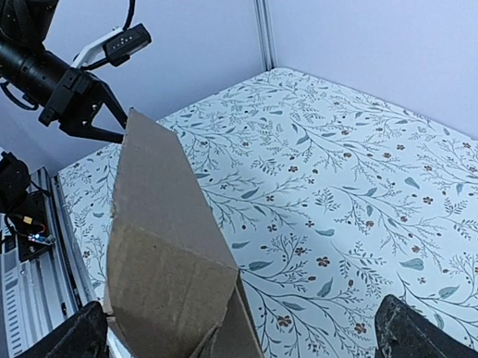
Operator: The cardboard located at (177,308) on the left side of the tool?
a) Yes b) No
Robot: a)
Operator: What is the depth value of the cardboard?
a) 196mm b) 104mm
Robot: b)
